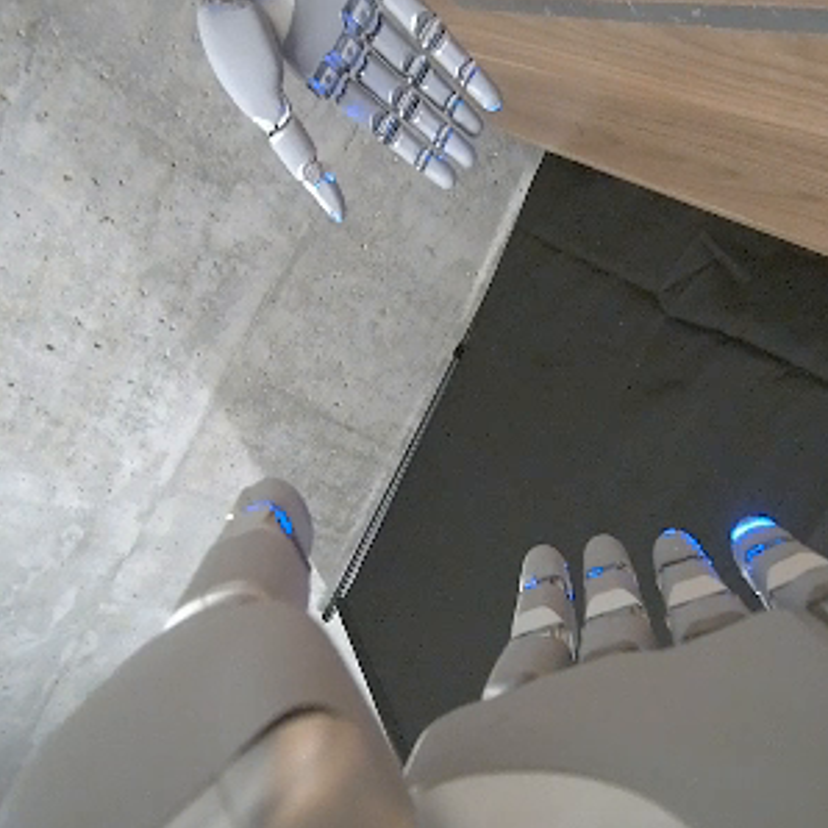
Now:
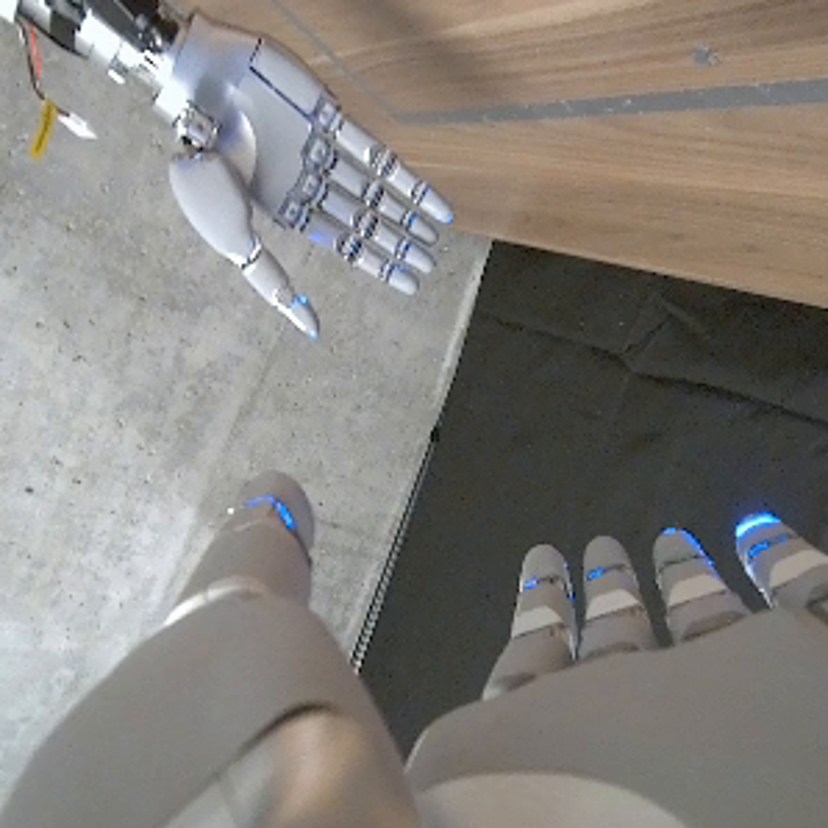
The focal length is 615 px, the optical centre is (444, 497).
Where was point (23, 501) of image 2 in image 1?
[43, 358]
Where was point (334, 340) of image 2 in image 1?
[367, 237]
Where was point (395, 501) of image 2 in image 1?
[411, 413]
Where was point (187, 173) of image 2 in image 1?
[217, 19]
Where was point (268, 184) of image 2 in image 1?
[303, 43]
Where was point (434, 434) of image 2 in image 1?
[458, 351]
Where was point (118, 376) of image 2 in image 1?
[144, 243]
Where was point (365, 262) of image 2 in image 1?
[401, 146]
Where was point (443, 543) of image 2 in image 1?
[452, 461]
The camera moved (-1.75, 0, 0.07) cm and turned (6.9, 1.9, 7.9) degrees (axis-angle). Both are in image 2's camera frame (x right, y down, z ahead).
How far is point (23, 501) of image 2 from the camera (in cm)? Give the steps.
Same point in image 1: (43, 358)
Lens distortion: small, but non-square pixels can throw off triangulation
Estimated depth ≈ 82.5 cm
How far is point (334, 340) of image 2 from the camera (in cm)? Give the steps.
Same point in image 1: (367, 237)
Lens distortion: small, but non-square pixels can throw off triangulation
Estimated depth ≈ 98.6 cm
